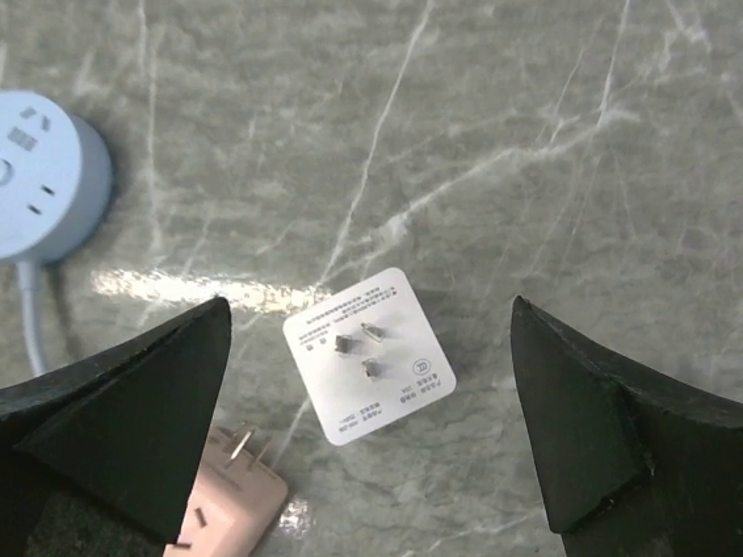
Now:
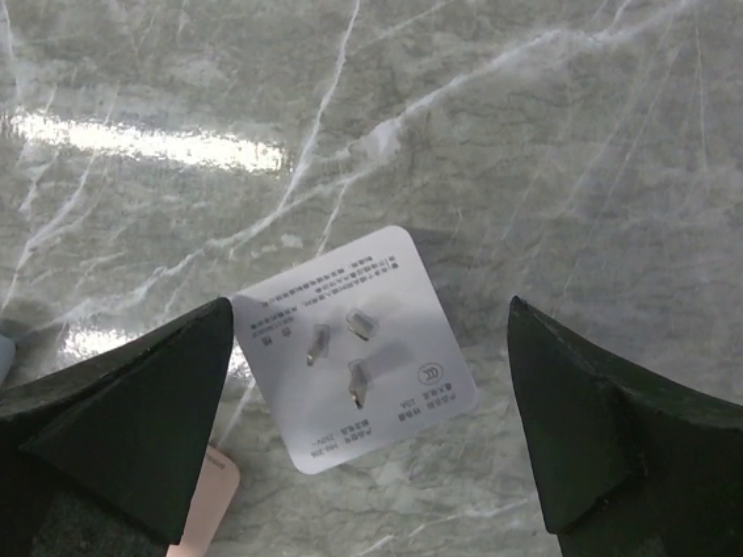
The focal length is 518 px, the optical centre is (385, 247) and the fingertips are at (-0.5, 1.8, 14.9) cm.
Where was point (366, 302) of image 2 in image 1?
[377, 319]
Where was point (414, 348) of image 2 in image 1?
[410, 349]
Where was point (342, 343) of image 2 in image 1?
[361, 348]
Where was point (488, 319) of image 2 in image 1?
[480, 357]
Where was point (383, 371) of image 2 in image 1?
[389, 365]
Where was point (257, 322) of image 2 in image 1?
[303, 335]
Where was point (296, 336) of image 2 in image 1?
[329, 344]
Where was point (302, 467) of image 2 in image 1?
[333, 439]
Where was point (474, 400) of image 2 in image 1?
[454, 386]
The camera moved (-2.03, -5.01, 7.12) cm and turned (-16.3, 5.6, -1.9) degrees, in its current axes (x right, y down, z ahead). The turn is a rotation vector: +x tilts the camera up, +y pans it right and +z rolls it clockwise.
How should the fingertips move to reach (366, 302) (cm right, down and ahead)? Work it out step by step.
In image 1: (377, 319)
Lens distortion: small
Corrected for the turn = (377, 319) rotated by (16.3, -5.6, 1.9) degrees = (326, 169)
Disparity in y = 169 - 302 = -133 px
Pixels from centre = 169 - 247 = -78 px
Depth = (focal length · move down - pixels from centre · move ahead) / disparity = (518 · (-5.01) - (-78) · 7.12) / (-133) = (-2595.18 - (-555.36)) / (-133) = -2039.82 / (-133) = 15.3 cm
Right of the camera = (x - centre x) · depth / focal length = (366 - 385) · 15.3 / 518 = -0.6 cm
Down from the camera = (y - centre y) · depth / focal length = (302 - 247) · 15.3 / 518 = 1.6 cm
Offset = (right, down, depth) - fingertips = (-0.6, 1.6, 15.3) - (-0.5, 1.8, 14.9) = (-0.1, -0.2, 0.4) cm
Would closing now pinch that exact spot? yes
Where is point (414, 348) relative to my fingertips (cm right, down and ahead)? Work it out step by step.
In image 1: (410, 349)
Lens distortion: small
Corrected for the turn = (410, 349) rotated by (16.3, -5.6, 1.9) degrees = (358, 200)
Disparity in y = 200 - 348 = -148 px
Pixels from centre = 200 - 247 = -47 px
Depth = (focal length · move down - pixels from centre · move ahead) / disparity = (518 · (-5.01) - (-47) · 7.12) / (-148) = (-2595.18 - (-334.64)) / (-148) = -2260.54 / (-148) = 15.3 cm
Right of the camera = (x - centre x) · depth / focal length = (414 - 385) · 15.3 / 518 = 0.9 cm
Down from the camera = (y - centre y) · depth / focal length = (348 - 247) · 15.3 / 518 = 3.0 cm
Offset = (right, down, depth) - fingertips = (0.9, 3.0, 15.3) - (-0.5, 1.8, 14.9) = (1.4, 1.2, 0.4) cm
Would closing now pinch that exact spot? maybe
